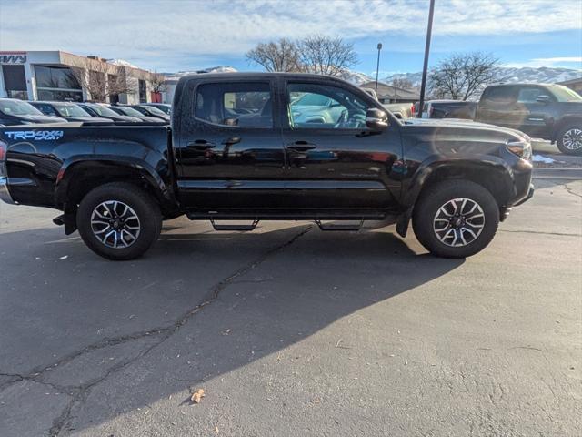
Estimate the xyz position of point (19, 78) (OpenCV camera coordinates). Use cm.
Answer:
(-2900, -1491, 4494)

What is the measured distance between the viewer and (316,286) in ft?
13.3

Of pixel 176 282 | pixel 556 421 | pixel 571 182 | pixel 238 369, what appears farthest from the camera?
pixel 571 182

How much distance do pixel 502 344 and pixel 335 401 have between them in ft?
4.64

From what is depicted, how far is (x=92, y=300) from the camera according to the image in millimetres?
3795

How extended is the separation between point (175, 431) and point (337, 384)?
1.00m

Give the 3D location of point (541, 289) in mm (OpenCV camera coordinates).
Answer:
(2360, 672, 3963)

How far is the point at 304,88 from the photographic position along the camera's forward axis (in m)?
4.50

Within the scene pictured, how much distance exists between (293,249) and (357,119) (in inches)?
66.7

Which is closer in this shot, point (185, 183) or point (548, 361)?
point (548, 361)

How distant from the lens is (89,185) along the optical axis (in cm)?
471

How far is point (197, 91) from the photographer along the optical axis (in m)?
4.48

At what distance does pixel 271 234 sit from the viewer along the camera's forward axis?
18.7 feet

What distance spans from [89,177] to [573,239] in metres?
5.92

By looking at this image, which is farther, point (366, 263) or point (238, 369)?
point (366, 263)

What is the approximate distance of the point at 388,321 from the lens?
3.39 meters

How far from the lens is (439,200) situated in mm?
4508

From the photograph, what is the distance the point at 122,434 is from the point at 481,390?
2100 mm

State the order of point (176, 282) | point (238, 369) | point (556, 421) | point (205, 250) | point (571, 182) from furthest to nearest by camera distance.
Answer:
point (571, 182), point (205, 250), point (176, 282), point (238, 369), point (556, 421)

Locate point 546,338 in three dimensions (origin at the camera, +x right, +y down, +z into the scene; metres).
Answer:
(1.92, 0.90, 3.16)

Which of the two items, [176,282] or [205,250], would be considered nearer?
[176,282]

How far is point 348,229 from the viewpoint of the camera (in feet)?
15.1

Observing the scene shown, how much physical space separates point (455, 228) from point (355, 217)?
108 cm
